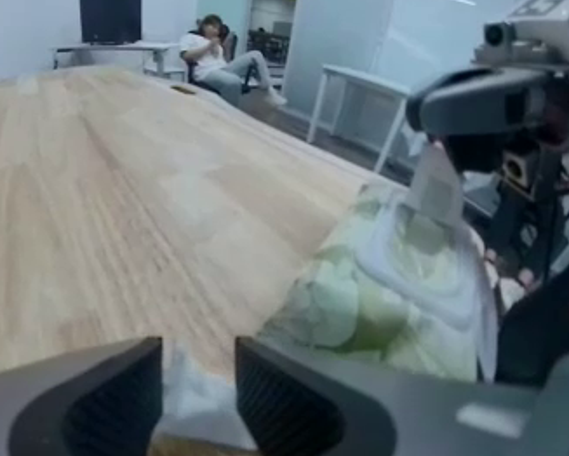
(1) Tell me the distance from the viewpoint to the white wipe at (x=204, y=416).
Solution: The depth is 0.4 ft.
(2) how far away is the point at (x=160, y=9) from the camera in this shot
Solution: Approximately 7.3 ft.
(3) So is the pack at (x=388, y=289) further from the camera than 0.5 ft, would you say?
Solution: nope
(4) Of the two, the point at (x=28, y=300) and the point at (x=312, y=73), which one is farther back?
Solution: The point at (x=312, y=73), by depth.
